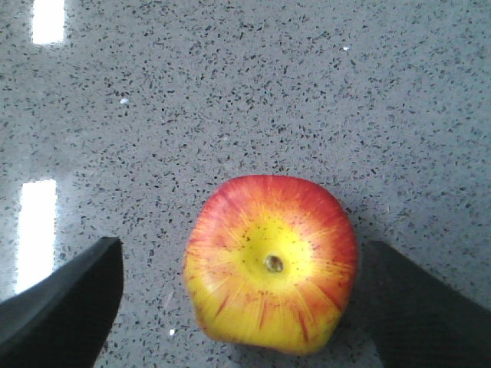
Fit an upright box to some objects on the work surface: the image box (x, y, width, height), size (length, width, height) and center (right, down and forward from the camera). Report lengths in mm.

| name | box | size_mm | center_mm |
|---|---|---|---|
| red and yellow apple | [183, 175, 175, 180] | [58, 57, 105] | [9, 27, 139] |

